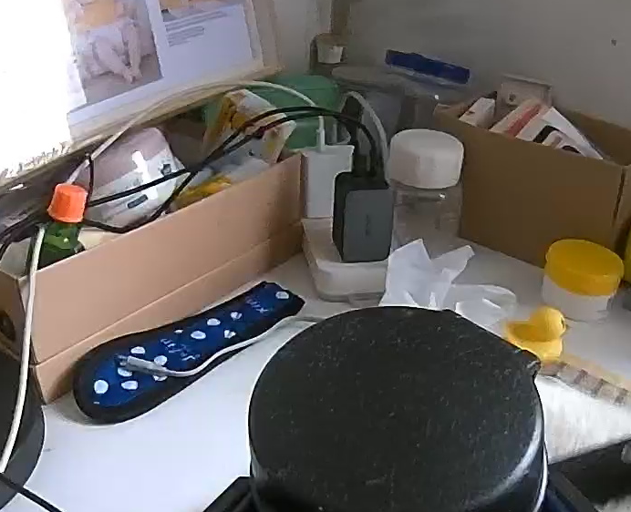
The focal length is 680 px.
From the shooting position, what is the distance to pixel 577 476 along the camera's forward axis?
0.19 meters

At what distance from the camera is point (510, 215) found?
599 millimetres

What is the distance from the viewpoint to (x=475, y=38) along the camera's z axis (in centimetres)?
69.8

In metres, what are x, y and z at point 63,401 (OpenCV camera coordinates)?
(-0.171, 0.093, 0.430)

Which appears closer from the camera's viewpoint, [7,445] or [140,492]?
[7,445]

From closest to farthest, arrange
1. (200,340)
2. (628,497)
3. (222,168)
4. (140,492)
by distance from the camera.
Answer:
(628,497) → (140,492) → (200,340) → (222,168)

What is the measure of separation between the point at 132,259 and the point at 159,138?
0.379 ft

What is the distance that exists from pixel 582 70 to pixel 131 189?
44.8 cm

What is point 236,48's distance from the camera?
2.075ft

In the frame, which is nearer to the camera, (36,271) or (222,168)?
(36,271)

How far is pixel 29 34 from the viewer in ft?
1.58

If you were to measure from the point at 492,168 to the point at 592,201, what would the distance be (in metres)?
0.09

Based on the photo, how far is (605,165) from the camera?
52.8cm

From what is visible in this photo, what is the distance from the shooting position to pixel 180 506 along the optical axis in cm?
35.7

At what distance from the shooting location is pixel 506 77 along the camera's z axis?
0.67 metres

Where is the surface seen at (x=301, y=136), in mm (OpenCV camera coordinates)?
(-13, -103, 585)

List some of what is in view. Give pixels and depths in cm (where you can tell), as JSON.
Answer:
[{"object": "blue dotted pouch", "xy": [188, 358], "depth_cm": 46.1}, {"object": "container", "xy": [398, 431]}, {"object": "yellow duck", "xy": [539, 331]}]
